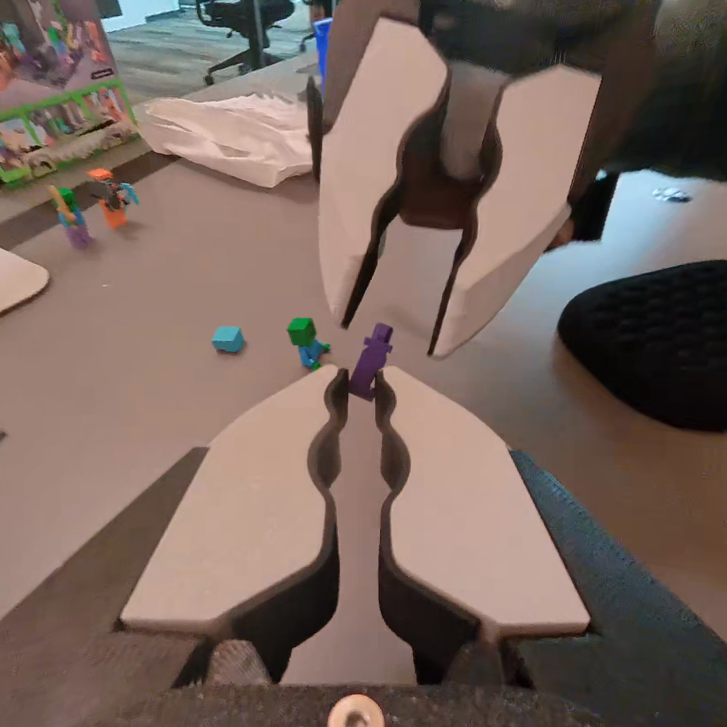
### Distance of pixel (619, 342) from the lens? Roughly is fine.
280 mm

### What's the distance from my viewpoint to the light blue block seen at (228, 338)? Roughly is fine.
291 mm

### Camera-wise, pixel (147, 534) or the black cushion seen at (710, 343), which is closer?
pixel (147, 534)

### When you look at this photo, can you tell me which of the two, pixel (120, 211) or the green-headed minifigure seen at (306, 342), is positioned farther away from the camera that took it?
pixel (120, 211)

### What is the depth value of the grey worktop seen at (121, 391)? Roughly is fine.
269 mm

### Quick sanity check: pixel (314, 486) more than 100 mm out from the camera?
no

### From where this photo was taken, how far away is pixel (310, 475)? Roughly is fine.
86 mm

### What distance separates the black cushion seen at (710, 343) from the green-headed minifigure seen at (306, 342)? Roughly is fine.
239 mm

